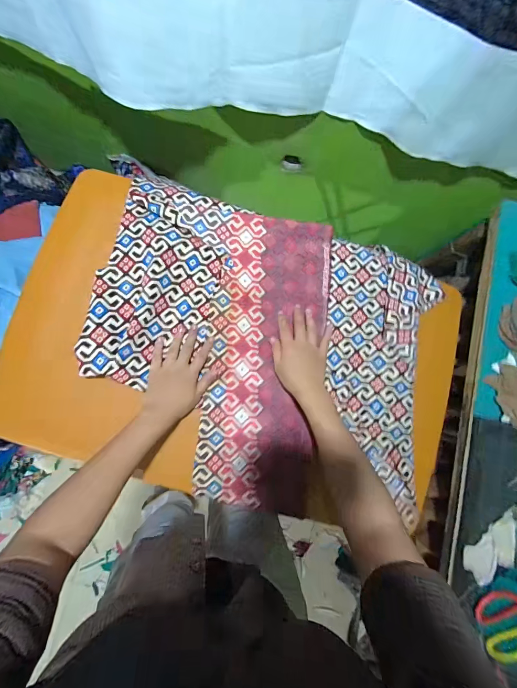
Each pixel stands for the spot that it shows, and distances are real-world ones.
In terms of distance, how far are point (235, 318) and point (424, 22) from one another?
55.7 centimetres

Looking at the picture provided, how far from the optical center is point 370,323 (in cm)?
58.0

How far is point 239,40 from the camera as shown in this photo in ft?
1.807

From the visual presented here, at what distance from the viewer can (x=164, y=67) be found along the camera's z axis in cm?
58.4

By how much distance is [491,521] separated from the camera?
0.638 metres

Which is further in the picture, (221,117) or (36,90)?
(36,90)

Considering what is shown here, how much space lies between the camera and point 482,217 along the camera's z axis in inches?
33.98

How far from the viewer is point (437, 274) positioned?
101.5 cm

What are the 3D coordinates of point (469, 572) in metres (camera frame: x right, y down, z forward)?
(0.420, 0.455, 0.634)

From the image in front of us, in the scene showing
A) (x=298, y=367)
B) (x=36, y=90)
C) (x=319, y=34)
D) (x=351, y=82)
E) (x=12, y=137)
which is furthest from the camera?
(x=36, y=90)

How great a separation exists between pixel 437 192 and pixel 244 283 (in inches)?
28.86

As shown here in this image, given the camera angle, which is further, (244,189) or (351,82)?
(244,189)

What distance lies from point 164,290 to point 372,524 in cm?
43.6

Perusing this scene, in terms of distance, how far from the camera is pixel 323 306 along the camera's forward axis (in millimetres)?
560

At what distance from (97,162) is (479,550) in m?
1.459

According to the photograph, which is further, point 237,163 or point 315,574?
point 315,574

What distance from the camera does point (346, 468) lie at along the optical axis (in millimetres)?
392

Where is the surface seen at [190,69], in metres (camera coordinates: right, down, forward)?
(-0.125, -0.500, 0.581)

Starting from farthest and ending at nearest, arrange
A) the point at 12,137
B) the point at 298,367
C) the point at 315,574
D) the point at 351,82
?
the point at 315,574 → the point at 12,137 → the point at 351,82 → the point at 298,367

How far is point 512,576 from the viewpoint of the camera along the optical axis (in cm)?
62.7

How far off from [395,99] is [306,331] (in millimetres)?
517

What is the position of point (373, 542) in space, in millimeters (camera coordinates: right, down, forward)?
(129, 224, 360)

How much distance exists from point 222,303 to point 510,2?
0.580m
